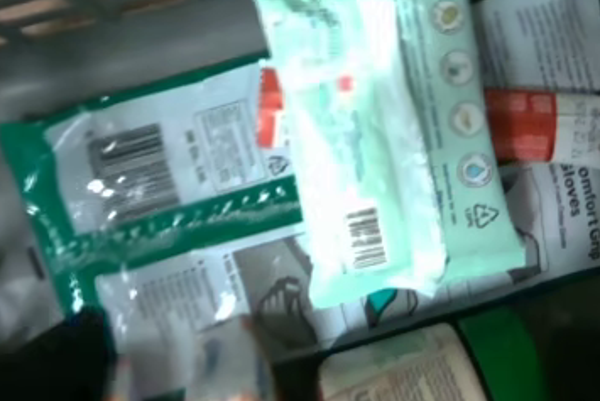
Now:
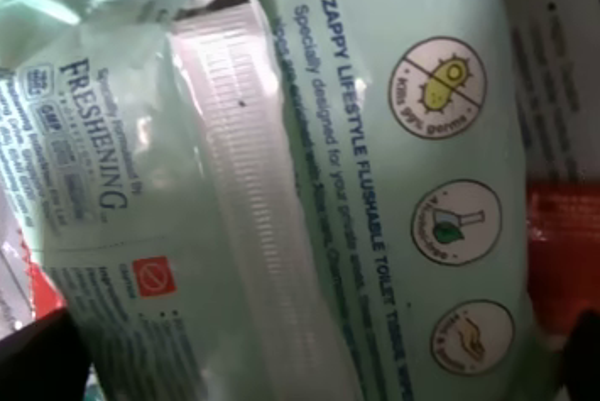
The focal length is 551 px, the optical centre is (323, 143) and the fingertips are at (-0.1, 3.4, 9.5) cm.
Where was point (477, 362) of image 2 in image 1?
[468, 130]
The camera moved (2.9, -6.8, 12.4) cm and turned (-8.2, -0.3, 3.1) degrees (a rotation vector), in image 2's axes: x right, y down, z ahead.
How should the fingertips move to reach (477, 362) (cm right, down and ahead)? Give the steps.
Same point in image 1: (468, 130)
Lens distortion: small
Without the rotation = (468, 130) rotated by (8.2, 0.3, -3.1) degrees = (470, 42)
Shift in y = 42 - 362 = -320 px
Pixels from centre = 42 - 143 = -101 px
Depth = (focal length * move down - pixels from centre * move ahead) / shift = (551 * (-6.8) - (-101) * 12.4) / (-320) = (-3746.8 - (-1252.4)) / (-320) = -2494.4 / (-320) = 7.8 cm
Right of the camera = (x - centre x) * depth / focal length = (477 - 323) * 7.8 / 551 = 2.2 cm
Down from the camera = (y - centre y) * depth / focal length = (362 - 143) * 7.8 / 551 = 3.1 cm
Offset = (right, down, depth) - fingertips = (2.2, 3.1, 7.8) - (-0.1, 3.4, 9.5) = (2.3, -0.3, -1.7) cm
Would closing now pinch that exact spot? maybe
